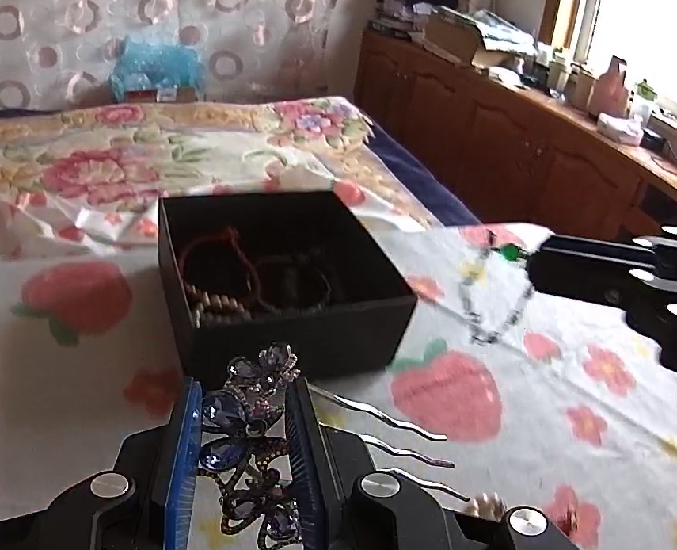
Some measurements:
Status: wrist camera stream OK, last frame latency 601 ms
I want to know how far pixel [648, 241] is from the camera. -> Roughly 18 centimeters.
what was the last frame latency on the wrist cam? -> The last frame latency was 601 ms.
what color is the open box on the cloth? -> The open box is black.
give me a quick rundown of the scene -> A gripper is holding a jeweled hair ornament in front of an open box with bracelets inside, on a cloth printed with strawberries and flowers. A second gripper on the right has a beaded strand hanging from it. Behind are a floral bed cover and a wooden cabinet cluttered with bottles and papers by a window.
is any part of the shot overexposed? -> Yes, the window at the top right is blown out to white.
